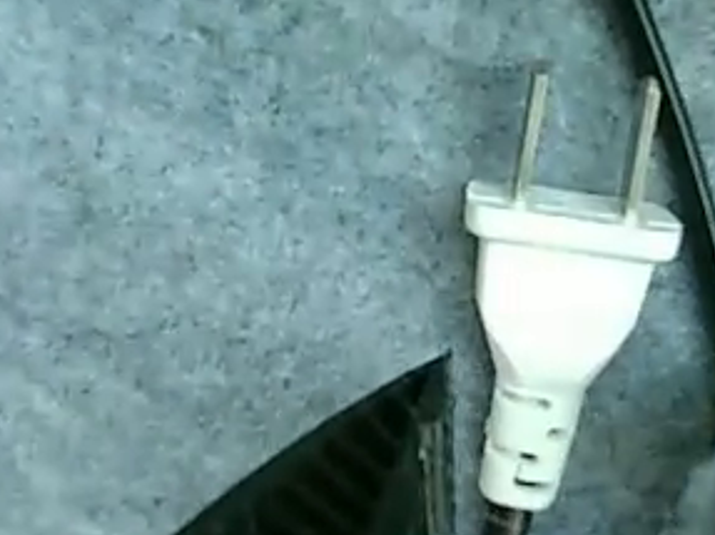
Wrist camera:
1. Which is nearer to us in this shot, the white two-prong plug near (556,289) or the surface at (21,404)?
The white two-prong plug near (556,289).
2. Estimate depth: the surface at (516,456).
129 mm.
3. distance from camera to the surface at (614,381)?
134 mm.
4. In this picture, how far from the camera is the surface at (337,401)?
137 mm.
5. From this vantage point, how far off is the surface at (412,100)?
127 mm.
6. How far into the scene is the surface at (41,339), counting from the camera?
138 mm.
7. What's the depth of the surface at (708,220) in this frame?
126 mm.
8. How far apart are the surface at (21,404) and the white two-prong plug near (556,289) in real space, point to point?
65 mm.
